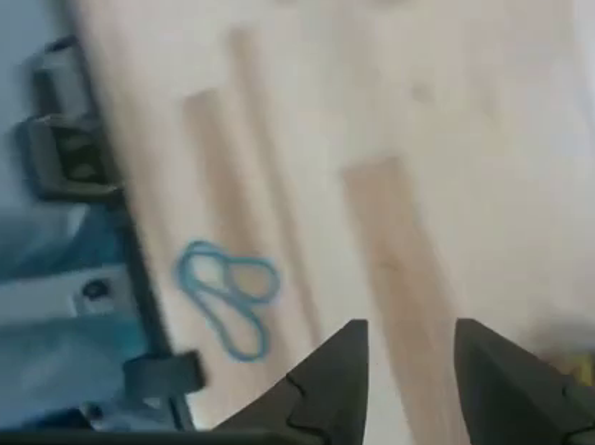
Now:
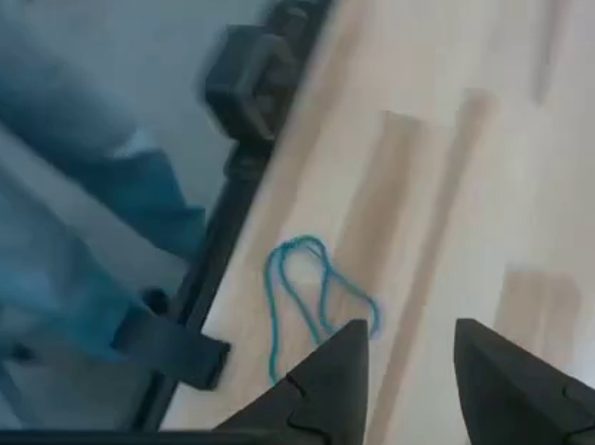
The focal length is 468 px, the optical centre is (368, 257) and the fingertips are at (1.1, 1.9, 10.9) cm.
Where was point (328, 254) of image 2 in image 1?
[213, 246]
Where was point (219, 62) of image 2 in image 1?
[21, 170]
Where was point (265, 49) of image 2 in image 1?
[45, 130]
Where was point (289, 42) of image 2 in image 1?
[64, 104]
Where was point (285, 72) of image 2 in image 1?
[79, 134]
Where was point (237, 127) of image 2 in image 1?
[79, 202]
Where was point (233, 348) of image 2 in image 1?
[199, 351]
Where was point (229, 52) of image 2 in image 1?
[23, 154]
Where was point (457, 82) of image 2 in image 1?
[215, 30]
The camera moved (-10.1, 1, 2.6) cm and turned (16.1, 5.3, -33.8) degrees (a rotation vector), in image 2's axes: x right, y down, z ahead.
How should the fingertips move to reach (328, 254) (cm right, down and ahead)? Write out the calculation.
Same point in image 1: (213, 246)
Lens distortion: small
Corrected for the turn = (213, 246) rotated by (-16.1, -5.3, 33.8) degrees = (160, 272)
Parallax in x = 160 - 328 = -168 px
Pixels from centre = 160 - 368 = -208 px
Depth = (focal length · move right - pixels from centre · move ahead) / parallax = (468 · (-10.1) - (-208) · 2.6) / (-168) = (-4726.8 - (-540.8)) / (-168) = -4186 / (-168) = 24.9 cm
Right of the camera = (x - centre x) · depth / focal length = (328 - 368) · 24.9 / 468 = -2.1 cm
Down from the camera = (y - centre y) · depth / focal length = (254 - 257) · 24.9 / 468 = -0.2 cm
Offset = (right, down, depth) - fingertips = (-2.1, -0.2, 24.9) - (1.1, 1.9, 10.9) = (-3.2, -2.1, 14.0) cm
Would closing now pinch that exact spot? no
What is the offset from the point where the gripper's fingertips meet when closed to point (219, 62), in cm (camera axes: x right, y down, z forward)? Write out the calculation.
Same point in image 1: (21, 170)
Lens distortion: small
Corrected for the turn = (21, 170) rotated by (-16.1, -5.3, 33.8) degrees = (52, 104)
Parallax in x = 52 - 219 = -167 px
Pixels from centre = 52 - 368 = -316 px
Depth = (focal length · move right - pixels from centre · move ahead) / parallax = (468 · (-10.1) - (-316) · 2.6) / (-167) = (-4726.8 - (-821.6)) / (-167) = -3905.2 / (-167) = 23.4 cm
Right of the camera ≈ -7.6 cm
Down from the camera ≈ -9.8 cm
Offset = (right, down, depth) - fingertips = (-7.6, -9.8, 23.4) - (1.1, 1.9, 10.9) = (-8.7, -11.7, 12.5) cm
Would closing now pinch that exact spot? no
